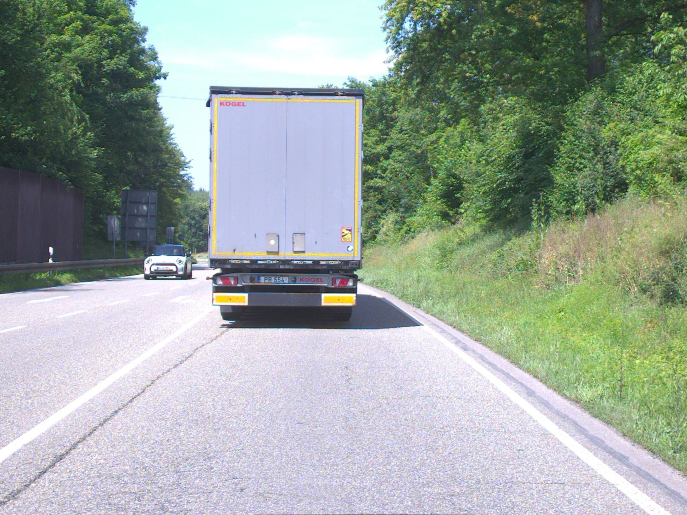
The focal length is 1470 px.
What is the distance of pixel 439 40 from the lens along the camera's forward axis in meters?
51.2

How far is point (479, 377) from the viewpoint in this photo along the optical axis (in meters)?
16.3

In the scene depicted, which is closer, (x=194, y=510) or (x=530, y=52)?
(x=194, y=510)

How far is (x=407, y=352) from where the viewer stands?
19.6 metres

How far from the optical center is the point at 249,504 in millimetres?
8287

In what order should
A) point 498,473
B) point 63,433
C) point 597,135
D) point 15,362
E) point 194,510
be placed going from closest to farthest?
point 194,510, point 498,473, point 63,433, point 15,362, point 597,135

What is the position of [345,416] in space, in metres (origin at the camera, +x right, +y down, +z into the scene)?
(0.02, 1.35, 12.59)

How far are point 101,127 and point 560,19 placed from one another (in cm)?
3638

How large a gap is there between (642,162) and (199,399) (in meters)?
19.2

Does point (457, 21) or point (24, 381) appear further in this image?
point (457, 21)

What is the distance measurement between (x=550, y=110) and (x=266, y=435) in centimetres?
3850

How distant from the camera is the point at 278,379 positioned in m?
15.6

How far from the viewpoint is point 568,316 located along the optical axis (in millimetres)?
24427

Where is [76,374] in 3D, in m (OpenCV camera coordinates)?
(-2.89, 1.26, 15.95)

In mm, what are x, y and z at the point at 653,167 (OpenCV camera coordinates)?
(6442, -1861, 30557)

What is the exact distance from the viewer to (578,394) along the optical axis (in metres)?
14.2

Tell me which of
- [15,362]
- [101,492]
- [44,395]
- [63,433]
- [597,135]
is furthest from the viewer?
[597,135]

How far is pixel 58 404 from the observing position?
13.1 meters

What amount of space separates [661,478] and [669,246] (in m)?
11.7

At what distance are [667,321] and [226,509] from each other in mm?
12133

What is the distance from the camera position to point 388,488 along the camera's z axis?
29.7 ft

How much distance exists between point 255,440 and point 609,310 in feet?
41.1

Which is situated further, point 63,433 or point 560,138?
point 560,138
